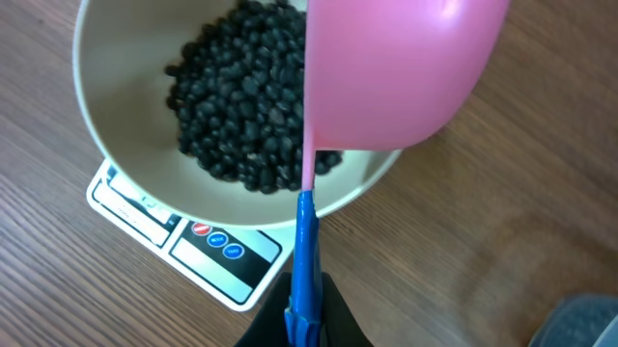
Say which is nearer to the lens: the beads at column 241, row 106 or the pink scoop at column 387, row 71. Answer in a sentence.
Comparing how far the beads at column 241, row 106 and the pink scoop at column 387, row 71 are from the camera, the nearer is the pink scoop.
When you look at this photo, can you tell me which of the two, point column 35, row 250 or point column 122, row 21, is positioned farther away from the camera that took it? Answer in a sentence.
Between point column 35, row 250 and point column 122, row 21, the one lying at greater depth is point column 35, row 250.
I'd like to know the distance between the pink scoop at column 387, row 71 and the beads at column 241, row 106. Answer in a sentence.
Taking depth into account, the pink scoop at column 387, row 71 and the beads at column 241, row 106 are 12.5 cm apart.
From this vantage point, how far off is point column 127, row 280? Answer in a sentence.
From the viewpoint of this photo, point column 127, row 280 is 24.5 cm away.
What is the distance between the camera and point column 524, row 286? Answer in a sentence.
Point column 524, row 286 has a depth from the camera of 24.0 cm.
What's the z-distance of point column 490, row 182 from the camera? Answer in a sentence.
Judging by eye, point column 490, row 182 is 24.4 cm from the camera.
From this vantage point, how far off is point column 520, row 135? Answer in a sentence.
The estimated depth of point column 520, row 135 from the camera is 24.5 cm.
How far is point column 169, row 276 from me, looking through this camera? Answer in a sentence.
Measured from the camera, point column 169, row 276 is 24.5 cm away.
